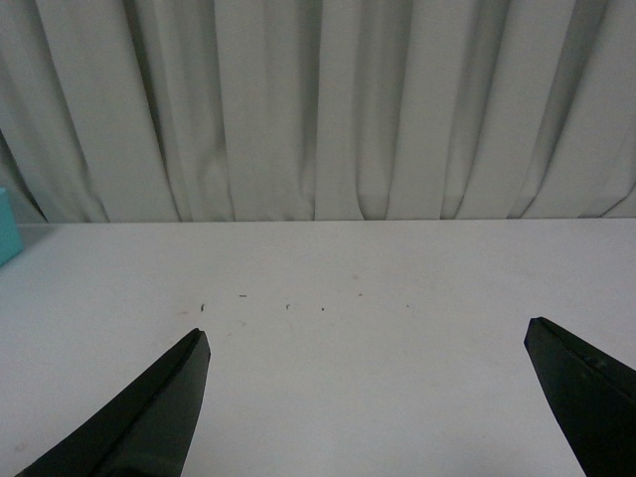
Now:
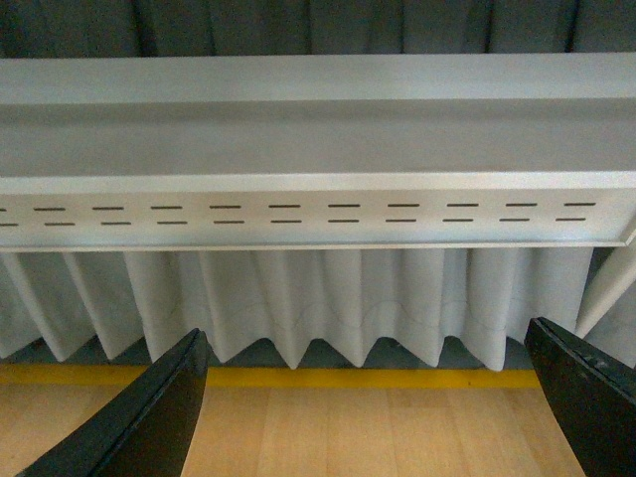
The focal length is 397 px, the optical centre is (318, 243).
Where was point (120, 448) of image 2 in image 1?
on the gripper
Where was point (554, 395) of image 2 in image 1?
on the gripper
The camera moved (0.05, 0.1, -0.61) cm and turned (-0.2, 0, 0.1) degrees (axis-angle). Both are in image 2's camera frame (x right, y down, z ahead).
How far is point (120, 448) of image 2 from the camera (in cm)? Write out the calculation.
Same point in image 1: it moves with the camera, so can't triangulate
Estimated depth ≈ 6.3 cm
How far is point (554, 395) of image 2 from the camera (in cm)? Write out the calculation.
Same point in image 1: it moves with the camera, so can't triangulate
Estimated depth ≈ 8.9 cm
